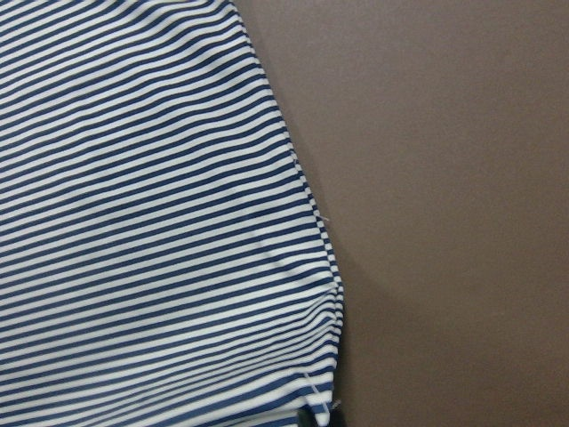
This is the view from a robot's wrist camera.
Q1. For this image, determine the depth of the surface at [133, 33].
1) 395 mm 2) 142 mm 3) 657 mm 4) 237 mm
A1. 4)

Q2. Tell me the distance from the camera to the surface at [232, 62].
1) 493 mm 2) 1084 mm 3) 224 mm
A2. 3)

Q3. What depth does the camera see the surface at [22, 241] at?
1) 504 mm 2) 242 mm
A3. 2)

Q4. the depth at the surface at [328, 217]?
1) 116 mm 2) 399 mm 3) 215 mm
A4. 3)

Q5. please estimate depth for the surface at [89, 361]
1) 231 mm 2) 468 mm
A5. 1)

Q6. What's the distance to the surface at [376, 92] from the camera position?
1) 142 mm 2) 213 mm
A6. 2)

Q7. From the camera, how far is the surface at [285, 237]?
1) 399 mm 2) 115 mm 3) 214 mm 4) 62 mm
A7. 3)

